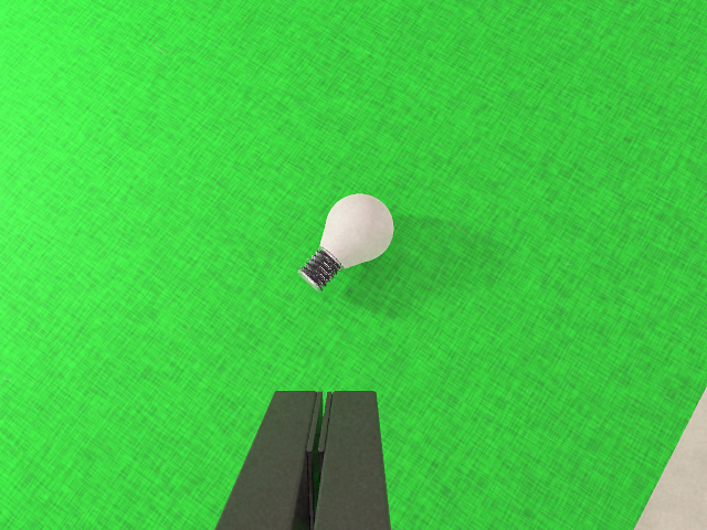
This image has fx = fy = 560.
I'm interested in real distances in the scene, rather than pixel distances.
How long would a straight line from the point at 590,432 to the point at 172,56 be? 18.6 in
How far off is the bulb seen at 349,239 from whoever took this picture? 16.2 in
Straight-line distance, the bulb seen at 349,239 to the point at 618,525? 11.1 in
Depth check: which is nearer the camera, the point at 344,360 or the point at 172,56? The point at 344,360
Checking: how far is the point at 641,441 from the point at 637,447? 0.2 in
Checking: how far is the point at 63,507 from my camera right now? 16.4 in
